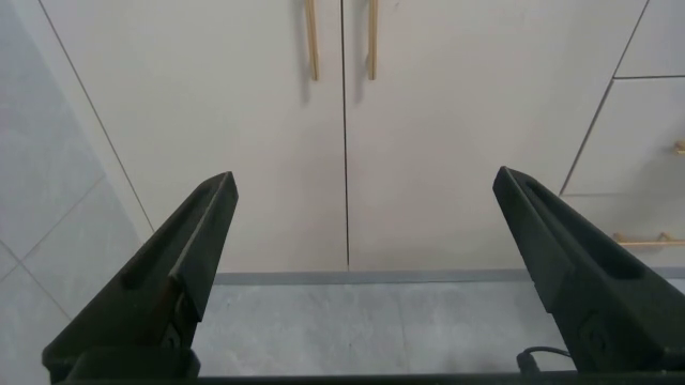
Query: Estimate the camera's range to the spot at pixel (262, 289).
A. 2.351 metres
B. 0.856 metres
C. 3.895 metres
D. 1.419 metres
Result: B
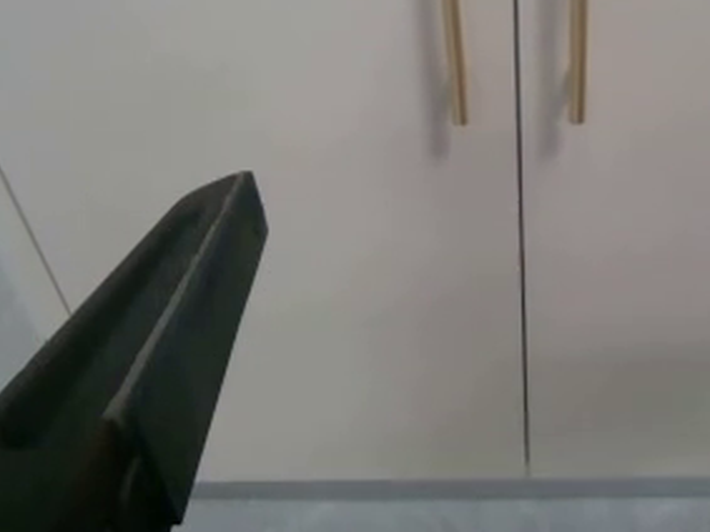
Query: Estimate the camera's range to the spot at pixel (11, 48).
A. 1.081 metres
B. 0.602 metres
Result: B
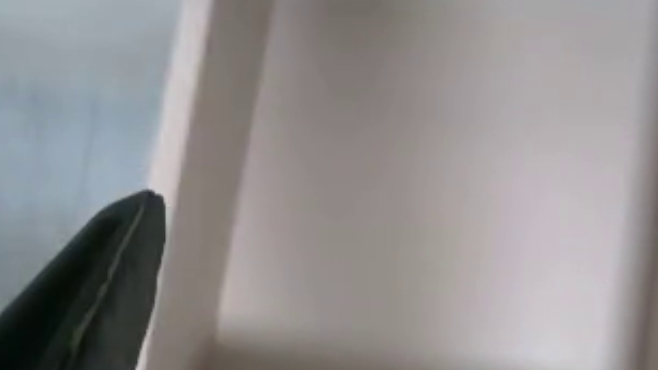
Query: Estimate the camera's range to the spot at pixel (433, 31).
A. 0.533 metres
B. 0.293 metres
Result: A
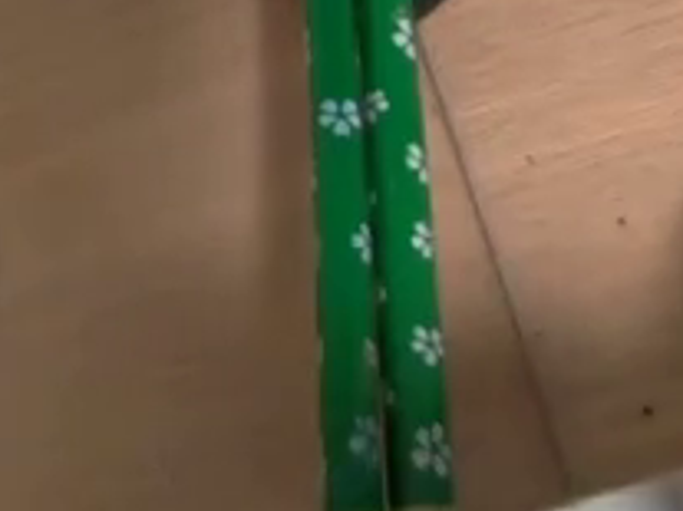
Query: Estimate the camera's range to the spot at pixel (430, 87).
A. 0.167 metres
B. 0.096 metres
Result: A
